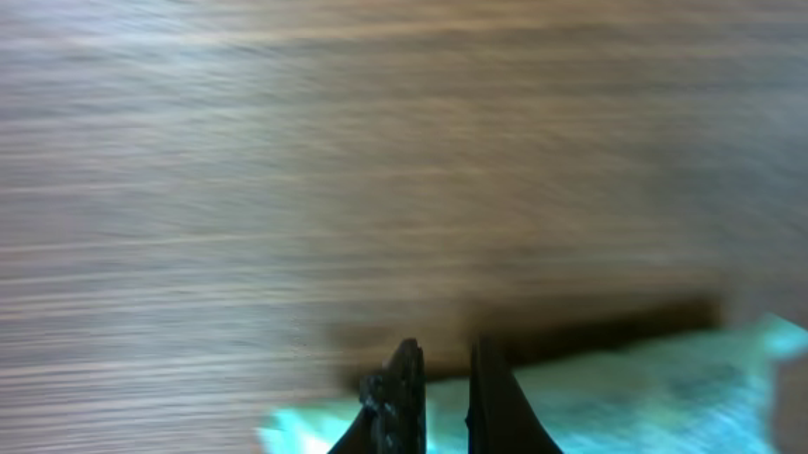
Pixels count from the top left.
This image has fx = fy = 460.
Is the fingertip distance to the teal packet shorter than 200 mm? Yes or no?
Yes.
